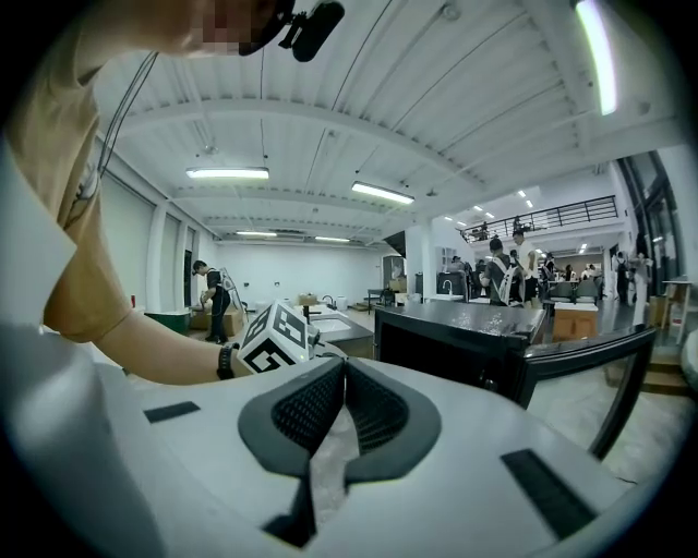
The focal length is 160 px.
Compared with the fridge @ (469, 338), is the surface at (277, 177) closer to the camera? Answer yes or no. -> No
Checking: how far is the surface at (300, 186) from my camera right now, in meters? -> Around 2.906 meters
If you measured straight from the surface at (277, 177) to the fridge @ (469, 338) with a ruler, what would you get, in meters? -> Around 3.243 meters
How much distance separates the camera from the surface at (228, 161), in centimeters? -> Around 190.5 centimeters
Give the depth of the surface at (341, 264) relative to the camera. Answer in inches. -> Around 210.5 inches
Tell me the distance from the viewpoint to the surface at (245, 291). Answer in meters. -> Around 4.917 meters
